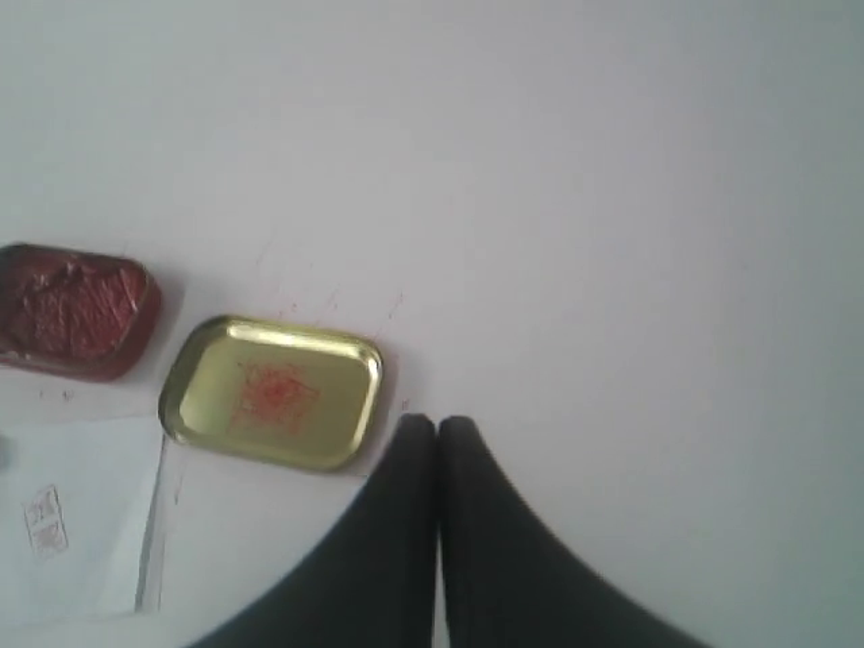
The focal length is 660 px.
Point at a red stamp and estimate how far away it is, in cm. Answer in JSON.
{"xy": [43, 513], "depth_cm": 40.4}
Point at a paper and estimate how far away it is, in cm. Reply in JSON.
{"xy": [76, 479], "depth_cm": 41.3}
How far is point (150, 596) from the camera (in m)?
0.371
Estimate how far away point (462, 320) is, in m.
0.441
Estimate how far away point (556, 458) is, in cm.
38.7
